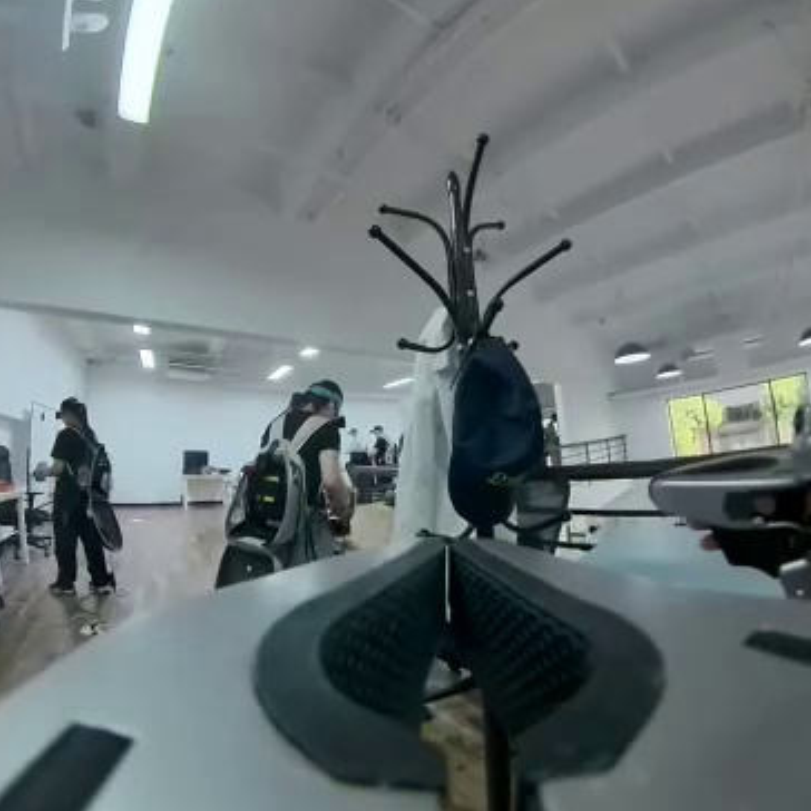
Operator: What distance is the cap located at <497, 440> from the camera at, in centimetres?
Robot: It's roughly 46.0 centimetres from the lens.
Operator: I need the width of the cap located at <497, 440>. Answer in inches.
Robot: Somewhere near 4.9 inches.
